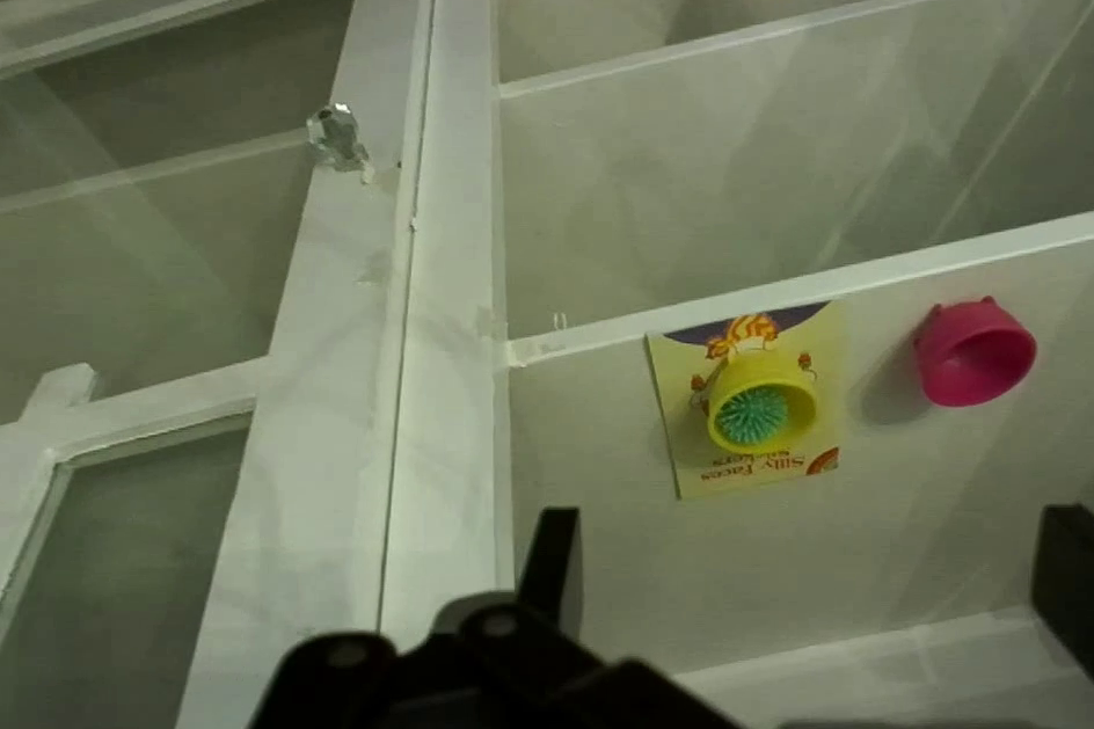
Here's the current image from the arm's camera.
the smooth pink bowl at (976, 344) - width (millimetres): 58
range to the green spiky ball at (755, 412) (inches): 17.4
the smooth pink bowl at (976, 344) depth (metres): 0.447
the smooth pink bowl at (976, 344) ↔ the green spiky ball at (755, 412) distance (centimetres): 12.3
